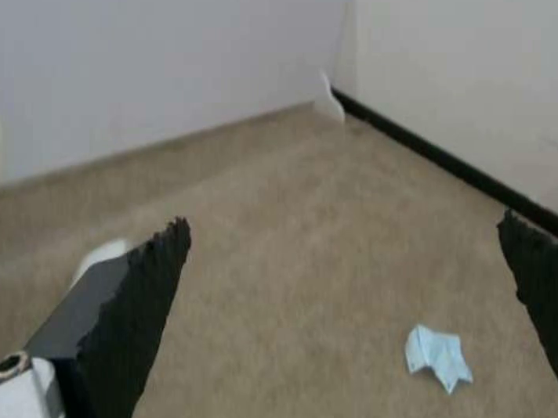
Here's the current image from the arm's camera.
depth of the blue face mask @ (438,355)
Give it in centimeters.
I'd say 61.7 cm.

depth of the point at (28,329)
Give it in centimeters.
I'd say 55.1 cm.

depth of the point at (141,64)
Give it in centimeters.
I'd say 85.7 cm.

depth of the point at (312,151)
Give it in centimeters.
I'd say 115.4 cm.

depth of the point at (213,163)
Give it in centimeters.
I'd say 98.3 cm.

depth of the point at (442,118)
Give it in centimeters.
I'd say 126.3 cm.

